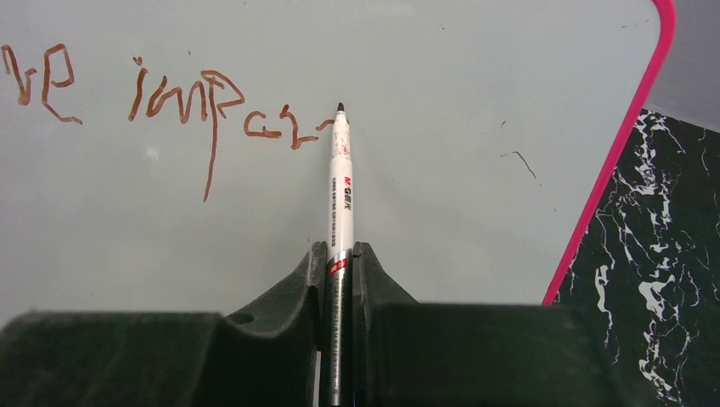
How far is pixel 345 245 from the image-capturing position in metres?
0.133

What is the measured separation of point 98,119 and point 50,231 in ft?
0.262

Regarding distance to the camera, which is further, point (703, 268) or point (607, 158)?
point (703, 268)

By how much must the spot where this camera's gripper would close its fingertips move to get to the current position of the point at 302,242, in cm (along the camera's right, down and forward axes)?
(-2.5, 0.3, 6.0)

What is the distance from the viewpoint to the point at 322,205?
0.200 metres

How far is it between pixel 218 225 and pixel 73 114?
0.091 m

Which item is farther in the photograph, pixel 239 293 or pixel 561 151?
pixel 239 293

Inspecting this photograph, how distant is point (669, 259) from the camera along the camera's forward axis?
0.396m

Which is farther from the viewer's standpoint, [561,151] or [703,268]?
[703,268]

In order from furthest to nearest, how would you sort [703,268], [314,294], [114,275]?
[703,268] → [114,275] → [314,294]

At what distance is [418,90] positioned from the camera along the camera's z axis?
17.6 centimetres

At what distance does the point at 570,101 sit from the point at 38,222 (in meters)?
0.297

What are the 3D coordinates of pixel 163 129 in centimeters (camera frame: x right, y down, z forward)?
(-10.2, -4.0, 18.8)

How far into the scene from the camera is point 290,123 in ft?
0.604

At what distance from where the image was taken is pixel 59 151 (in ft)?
0.641

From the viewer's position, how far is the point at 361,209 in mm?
200

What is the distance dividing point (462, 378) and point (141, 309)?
0.254 metres

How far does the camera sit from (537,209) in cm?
19.8

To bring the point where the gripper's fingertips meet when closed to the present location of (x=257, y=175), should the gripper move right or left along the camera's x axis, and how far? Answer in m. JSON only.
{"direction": "left", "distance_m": 0.047}

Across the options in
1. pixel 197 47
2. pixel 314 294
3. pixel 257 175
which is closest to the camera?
pixel 314 294

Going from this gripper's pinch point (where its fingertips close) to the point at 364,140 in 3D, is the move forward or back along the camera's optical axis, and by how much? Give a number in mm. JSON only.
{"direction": "forward", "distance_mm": 37}

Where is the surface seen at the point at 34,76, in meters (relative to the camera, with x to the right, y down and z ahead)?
(-0.162, -0.065, 0.181)

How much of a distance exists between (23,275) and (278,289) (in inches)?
9.11

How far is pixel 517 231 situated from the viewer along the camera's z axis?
20.3 centimetres

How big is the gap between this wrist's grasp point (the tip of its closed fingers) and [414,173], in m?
0.066

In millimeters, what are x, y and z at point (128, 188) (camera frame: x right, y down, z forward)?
(-128, -10, 202)

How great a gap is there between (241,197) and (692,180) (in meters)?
0.544
